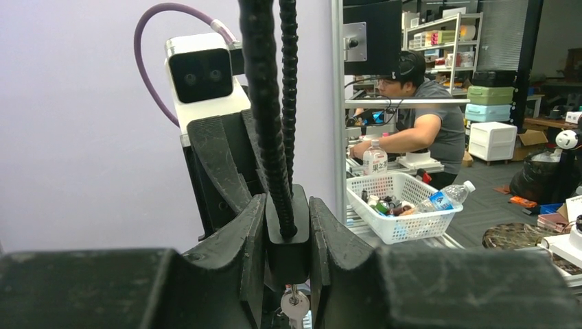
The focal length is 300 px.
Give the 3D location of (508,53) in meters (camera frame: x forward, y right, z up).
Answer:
(4.185, 3.110, 1.605)

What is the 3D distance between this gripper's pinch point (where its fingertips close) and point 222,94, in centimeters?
11.5

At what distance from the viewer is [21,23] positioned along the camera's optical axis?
0.70 m

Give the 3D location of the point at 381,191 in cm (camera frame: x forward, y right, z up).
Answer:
(115.1, 35.1, -10.2)

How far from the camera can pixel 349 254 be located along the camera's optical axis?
75 millimetres

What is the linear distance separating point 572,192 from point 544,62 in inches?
101.11

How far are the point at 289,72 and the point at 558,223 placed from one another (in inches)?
115.53

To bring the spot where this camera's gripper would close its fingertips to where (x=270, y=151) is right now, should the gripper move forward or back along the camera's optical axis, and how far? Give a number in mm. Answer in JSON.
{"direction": "back", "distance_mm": 61}

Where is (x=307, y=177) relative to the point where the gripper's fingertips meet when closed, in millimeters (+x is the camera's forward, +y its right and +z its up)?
(760, 55, -20)

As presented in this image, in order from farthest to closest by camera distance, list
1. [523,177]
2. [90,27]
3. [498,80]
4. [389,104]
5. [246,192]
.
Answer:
1. [498,80]
2. [523,177]
3. [389,104]
4. [90,27]
5. [246,192]

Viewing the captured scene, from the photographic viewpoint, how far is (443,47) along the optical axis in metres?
4.67

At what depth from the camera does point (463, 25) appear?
4443 mm

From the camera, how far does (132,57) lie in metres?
0.75

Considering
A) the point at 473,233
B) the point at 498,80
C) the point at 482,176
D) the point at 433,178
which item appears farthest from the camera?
the point at 498,80

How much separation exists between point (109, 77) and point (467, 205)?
308.2cm

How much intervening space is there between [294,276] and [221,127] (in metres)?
0.12

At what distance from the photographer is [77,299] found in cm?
3.1

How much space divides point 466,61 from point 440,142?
399.4 centimetres

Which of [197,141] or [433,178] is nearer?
[197,141]

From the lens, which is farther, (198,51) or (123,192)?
(123,192)

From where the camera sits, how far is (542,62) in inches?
165.04

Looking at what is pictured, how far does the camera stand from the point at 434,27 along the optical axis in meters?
4.71

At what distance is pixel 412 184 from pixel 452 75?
4.37 m

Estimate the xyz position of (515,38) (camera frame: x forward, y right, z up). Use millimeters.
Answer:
(4102, 3145, 1775)

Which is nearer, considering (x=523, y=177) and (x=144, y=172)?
(x=144, y=172)

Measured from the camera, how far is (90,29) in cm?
72.5

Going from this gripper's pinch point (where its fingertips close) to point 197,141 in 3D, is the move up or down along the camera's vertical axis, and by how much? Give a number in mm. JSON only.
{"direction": "up", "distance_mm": 34}
